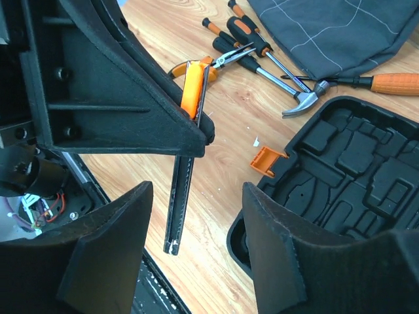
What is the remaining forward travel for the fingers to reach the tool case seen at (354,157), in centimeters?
around 10.9 centimeters
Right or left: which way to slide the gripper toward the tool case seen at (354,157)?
right
